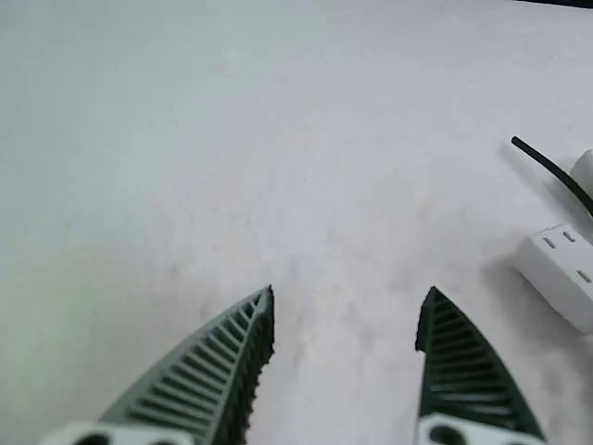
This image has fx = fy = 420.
> The socket seen at [561, 271] vs the surface at [509, 116], which is nearer the lens?
the socket seen at [561, 271]
> Which sits further from the lens, the surface at [299, 116] or the surface at [23, 352]?
the surface at [299, 116]
> Identify the one closer to the camera: the surface at [175, 323] or the surface at [102, 119].
the surface at [175, 323]
> Compared with the surface at [144, 65], is the surface at [331, 328] closer to the camera?
yes
> Using depth, how far is the socket seen at [561, 271] from the surface at [23, 352]? Give it in centimetres.
26.7cm
